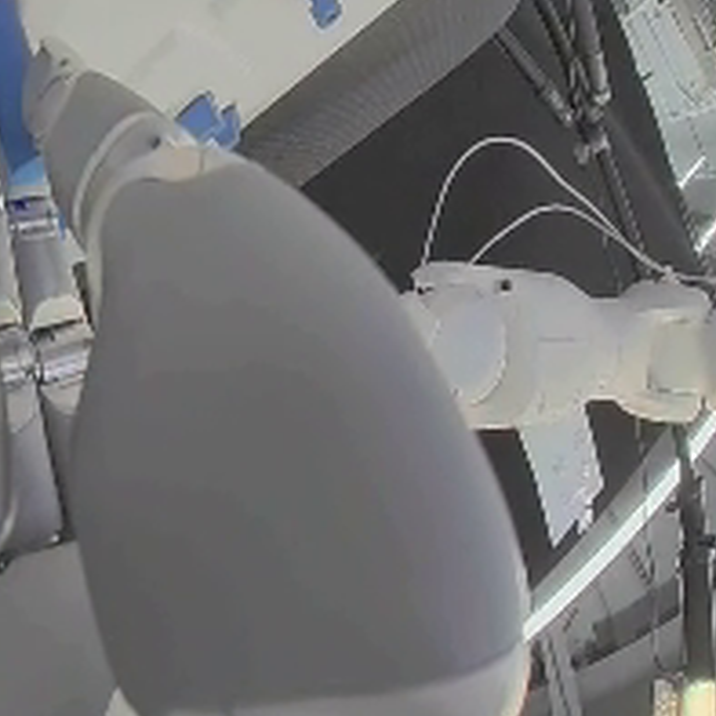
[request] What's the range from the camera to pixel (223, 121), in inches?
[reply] 9.6 inches, roughly.
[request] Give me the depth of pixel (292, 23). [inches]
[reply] Approximately 9.3 inches.
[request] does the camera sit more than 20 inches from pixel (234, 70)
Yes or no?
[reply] no
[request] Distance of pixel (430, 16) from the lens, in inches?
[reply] It's roughly 15.7 inches from the lens.
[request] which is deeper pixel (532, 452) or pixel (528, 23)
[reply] That would be pixel (532, 452).
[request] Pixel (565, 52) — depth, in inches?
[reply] About 28.6 inches from the camera.
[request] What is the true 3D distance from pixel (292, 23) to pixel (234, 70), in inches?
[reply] Around 1.5 inches, point to point.
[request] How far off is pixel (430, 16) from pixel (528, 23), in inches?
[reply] The distance is about 17.6 inches.
